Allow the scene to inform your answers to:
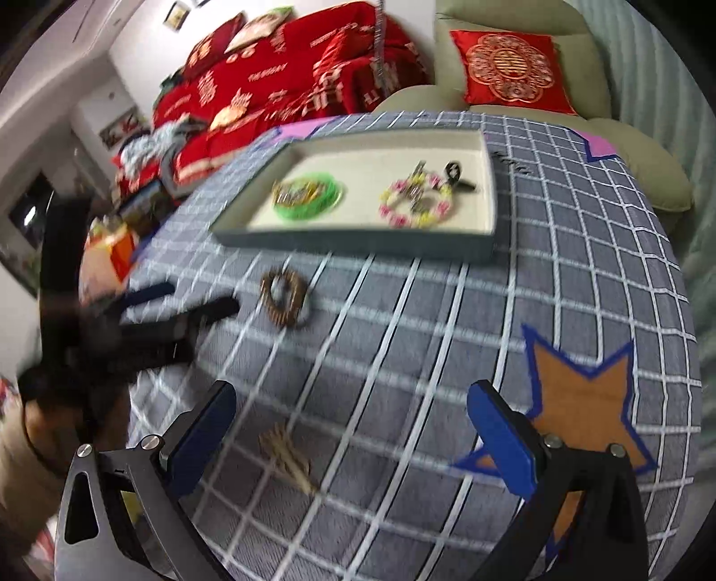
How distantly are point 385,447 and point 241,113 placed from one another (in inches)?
77.02

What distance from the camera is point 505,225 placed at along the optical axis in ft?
0.70

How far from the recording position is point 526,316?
0.16 metres

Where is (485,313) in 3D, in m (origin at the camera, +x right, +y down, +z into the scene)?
(0.094, 0.005, 0.175)

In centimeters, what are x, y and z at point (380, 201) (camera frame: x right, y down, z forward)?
(3.0, -10.4, 25.8)

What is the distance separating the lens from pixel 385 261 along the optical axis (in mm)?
224

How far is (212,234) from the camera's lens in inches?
11.03

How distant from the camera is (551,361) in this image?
0.14 meters

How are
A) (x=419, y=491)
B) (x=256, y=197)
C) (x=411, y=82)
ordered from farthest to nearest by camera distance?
1. (x=411, y=82)
2. (x=256, y=197)
3. (x=419, y=491)

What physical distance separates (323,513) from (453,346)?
134 millimetres

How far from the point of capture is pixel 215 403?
0.288ft

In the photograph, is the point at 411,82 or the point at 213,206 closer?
the point at 213,206

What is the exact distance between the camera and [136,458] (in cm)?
5.2

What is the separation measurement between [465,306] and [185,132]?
211.9cm

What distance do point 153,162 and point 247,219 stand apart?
2.26 metres

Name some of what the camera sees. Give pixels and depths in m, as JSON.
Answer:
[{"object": "gold hair clip", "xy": [287, 456], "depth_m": 0.156}]

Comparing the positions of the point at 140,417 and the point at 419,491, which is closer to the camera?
the point at 419,491

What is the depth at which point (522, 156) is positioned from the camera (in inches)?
10.52
